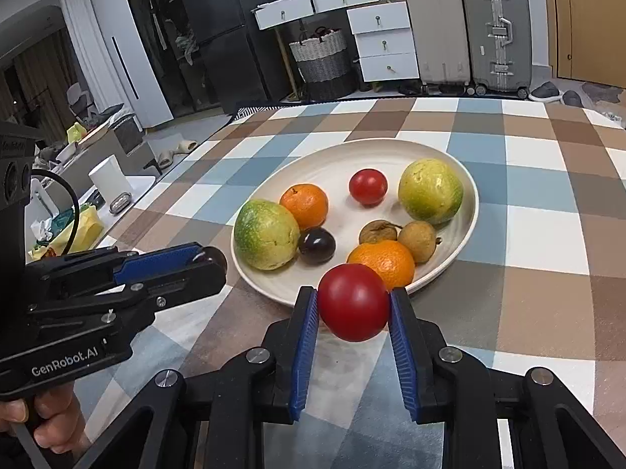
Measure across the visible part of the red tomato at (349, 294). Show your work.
Real span ≈ 3.0 cm
Opposite edges: (340, 265), (365, 340)
Apparent span = sqrt((365 - 340)^2 + (340 - 265)^2) = 79 px
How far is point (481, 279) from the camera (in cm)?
18.7
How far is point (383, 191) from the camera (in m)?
0.251
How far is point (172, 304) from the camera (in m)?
0.130
